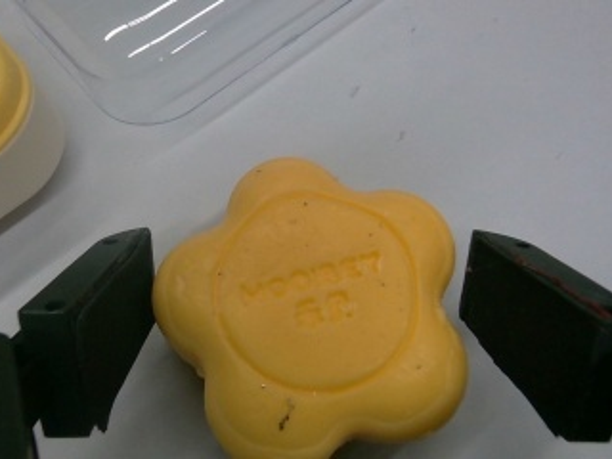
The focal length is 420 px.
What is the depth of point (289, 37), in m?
0.148
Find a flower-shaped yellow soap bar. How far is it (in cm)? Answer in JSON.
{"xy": [299, 310], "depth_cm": 7.6}
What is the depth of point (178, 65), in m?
0.144
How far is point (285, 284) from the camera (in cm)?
7.8
